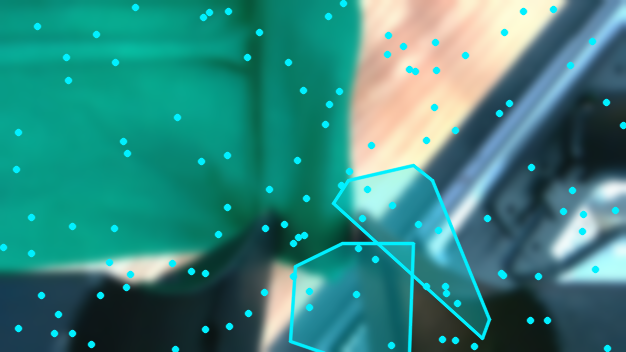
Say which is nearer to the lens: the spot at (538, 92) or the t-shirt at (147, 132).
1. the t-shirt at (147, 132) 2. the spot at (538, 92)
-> 1
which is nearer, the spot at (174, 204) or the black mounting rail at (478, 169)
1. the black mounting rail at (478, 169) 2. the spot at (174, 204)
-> 2
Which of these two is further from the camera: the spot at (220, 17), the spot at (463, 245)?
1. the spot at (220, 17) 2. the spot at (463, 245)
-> 2
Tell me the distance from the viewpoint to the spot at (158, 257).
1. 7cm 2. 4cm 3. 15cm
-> 3
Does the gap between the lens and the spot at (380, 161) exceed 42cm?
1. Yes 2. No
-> 2
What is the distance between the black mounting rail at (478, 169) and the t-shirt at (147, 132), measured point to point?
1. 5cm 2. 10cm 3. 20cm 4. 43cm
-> 3
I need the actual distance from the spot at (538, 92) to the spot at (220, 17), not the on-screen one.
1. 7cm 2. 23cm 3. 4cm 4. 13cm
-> 2
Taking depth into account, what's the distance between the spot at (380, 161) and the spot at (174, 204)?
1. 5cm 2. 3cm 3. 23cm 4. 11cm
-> 4
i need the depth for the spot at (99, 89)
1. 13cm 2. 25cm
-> 1
